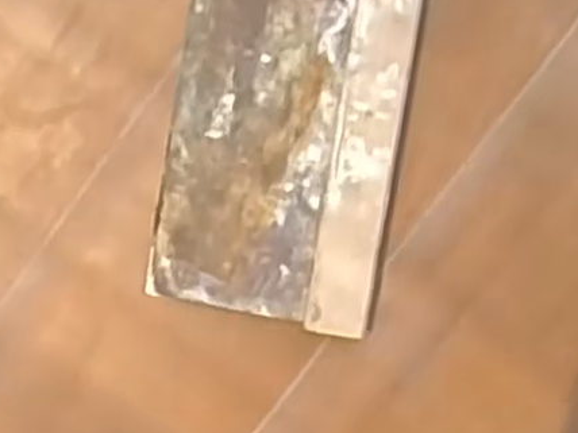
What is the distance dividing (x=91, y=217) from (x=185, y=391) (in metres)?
0.106

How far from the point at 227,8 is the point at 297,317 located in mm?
162

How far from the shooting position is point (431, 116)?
0.544 metres

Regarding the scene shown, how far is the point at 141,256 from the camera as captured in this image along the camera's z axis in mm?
546

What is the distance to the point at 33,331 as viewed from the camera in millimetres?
550

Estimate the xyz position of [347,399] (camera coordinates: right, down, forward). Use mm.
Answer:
(31, 98, 557)

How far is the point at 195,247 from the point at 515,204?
0.166 meters

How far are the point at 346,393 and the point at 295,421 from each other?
32 millimetres

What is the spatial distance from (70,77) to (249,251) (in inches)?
5.08

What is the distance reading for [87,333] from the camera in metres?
0.551

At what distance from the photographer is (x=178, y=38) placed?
20.96 inches

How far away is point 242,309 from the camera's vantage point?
0.547 meters

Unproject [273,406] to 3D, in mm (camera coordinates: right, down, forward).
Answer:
(-8, 102, 559)

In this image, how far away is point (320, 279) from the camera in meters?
0.534

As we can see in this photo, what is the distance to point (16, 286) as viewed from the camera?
0.549m

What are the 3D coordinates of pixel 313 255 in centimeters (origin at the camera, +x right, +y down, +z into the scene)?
(1.3, 2.0, 53.6)

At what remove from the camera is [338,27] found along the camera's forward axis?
0.526 m

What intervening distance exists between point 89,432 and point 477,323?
0.704ft
